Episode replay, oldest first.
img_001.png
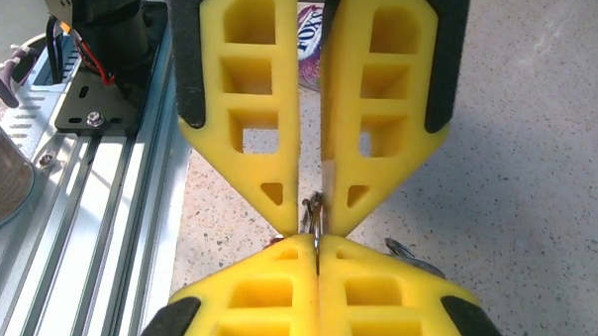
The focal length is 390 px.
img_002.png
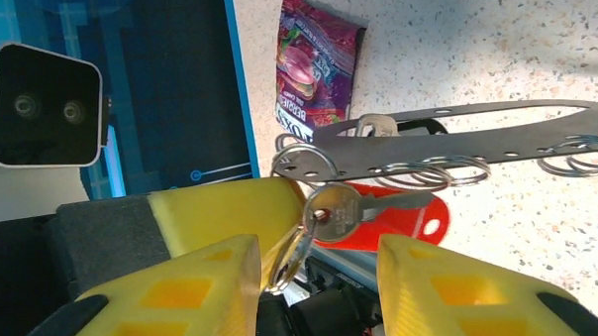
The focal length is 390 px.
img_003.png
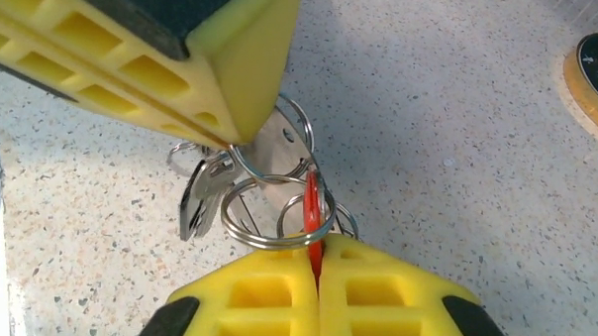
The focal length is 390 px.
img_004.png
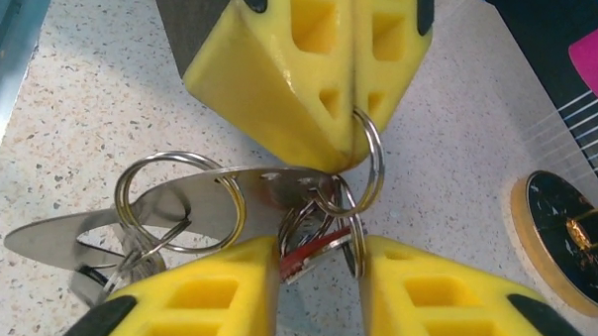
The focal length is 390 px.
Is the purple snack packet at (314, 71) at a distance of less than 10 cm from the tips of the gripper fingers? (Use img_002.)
no
